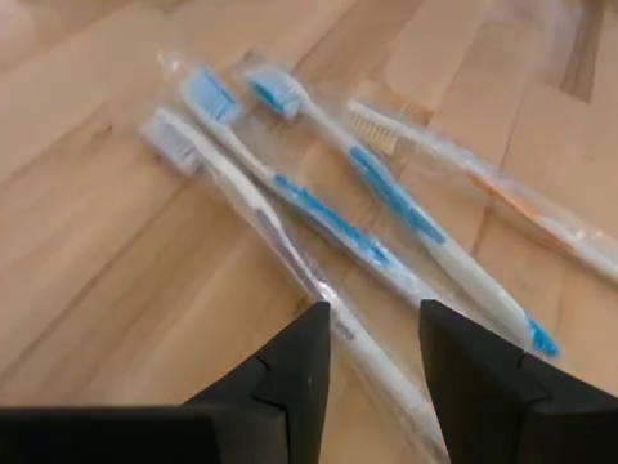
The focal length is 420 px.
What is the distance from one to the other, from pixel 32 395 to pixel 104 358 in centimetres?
2.1

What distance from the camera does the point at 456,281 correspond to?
167mm

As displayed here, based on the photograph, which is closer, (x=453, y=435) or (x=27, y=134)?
(x=453, y=435)

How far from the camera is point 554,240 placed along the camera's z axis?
192 millimetres

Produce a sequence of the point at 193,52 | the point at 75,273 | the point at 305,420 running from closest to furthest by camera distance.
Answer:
the point at 305,420
the point at 75,273
the point at 193,52

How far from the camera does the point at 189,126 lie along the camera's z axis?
195 mm

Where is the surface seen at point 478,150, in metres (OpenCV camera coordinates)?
(0.091, -0.044, 0.218)

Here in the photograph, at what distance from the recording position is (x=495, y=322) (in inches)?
6.29

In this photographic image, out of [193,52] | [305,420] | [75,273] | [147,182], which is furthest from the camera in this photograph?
[193,52]

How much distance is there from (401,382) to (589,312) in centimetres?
9.6

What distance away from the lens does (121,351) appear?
139 mm

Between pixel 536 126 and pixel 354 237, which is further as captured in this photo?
pixel 536 126

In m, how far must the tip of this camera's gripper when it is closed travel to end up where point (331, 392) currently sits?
0.049

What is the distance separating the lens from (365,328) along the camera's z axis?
15.4cm

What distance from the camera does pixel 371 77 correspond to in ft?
0.774

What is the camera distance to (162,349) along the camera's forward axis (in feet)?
0.463

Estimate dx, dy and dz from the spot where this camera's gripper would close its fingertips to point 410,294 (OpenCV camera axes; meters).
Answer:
(0.022, 0.005, 0.055)

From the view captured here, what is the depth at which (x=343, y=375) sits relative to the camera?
0.474 ft

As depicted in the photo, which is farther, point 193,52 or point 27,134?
point 193,52

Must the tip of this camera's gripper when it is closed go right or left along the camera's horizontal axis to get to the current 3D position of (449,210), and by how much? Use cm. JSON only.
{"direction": "right", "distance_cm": 4.8}

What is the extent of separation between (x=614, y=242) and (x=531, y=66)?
0.140m

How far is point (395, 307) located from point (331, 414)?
0.047m

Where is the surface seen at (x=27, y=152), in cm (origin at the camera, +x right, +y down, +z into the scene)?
(-11.2, -3.2, 17.5)

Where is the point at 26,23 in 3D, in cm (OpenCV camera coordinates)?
(-13.8, -10.2, 21.4)

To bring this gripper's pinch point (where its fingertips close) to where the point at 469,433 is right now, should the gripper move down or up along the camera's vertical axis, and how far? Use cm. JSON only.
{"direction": "down", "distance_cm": 1.7}

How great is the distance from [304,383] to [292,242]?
106 millimetres

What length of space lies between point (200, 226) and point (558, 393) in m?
0.138
